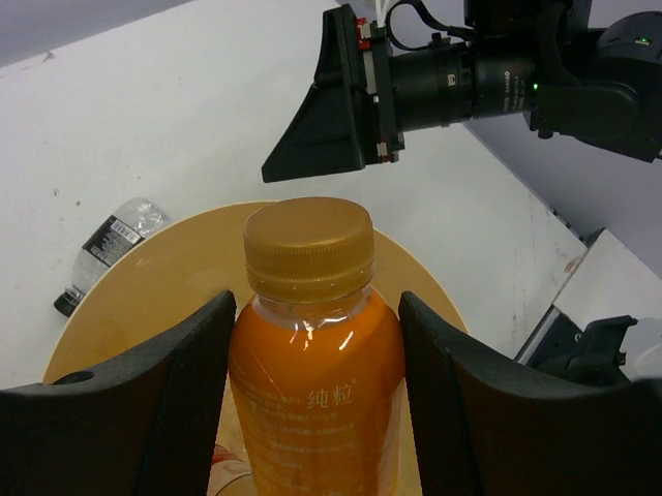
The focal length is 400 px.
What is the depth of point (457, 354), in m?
0.086
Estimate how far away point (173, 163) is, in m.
0.499
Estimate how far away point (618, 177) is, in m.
0.593
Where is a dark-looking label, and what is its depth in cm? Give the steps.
Position in the image: (114, 238)
Opposite edges: (97, 259), (127, 226)
Size in pixels = sqrt((127 - 97)^2 + (259 - 226)^2) = 45 px
Actual size ≈ 4.1 cm
Distance from the camera = focal length * actual size / size in pixels = 400 * 4.1 / 45 = 36.4 cm
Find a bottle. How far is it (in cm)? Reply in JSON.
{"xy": [316, 366], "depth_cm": 11.0}
